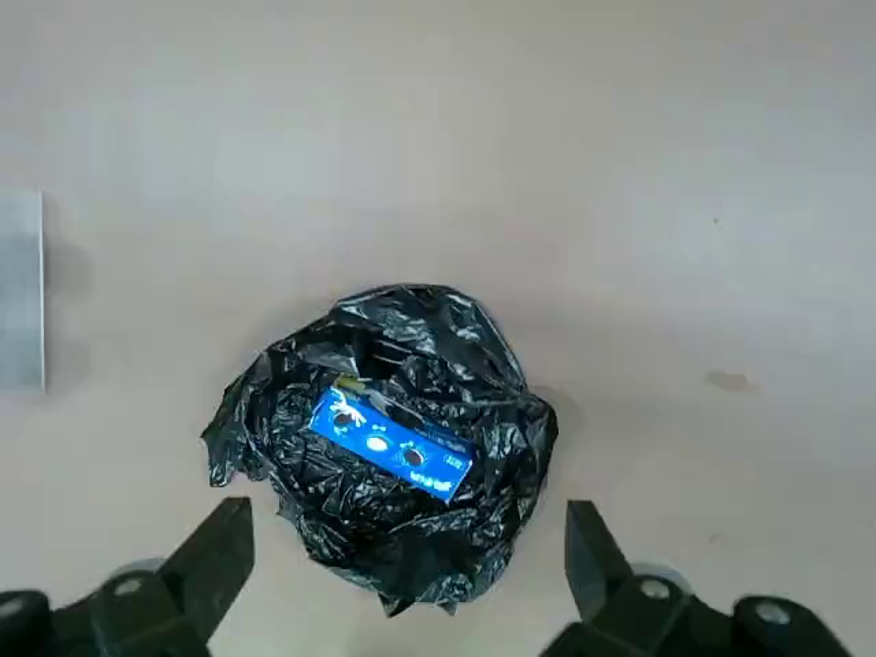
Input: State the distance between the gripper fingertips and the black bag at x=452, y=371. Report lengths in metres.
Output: 0.368
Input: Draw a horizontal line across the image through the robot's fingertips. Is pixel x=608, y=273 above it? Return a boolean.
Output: True
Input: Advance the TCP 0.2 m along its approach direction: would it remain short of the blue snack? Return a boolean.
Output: True
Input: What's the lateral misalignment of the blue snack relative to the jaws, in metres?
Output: left 0.052
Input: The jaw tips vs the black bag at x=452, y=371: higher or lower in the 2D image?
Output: Lower
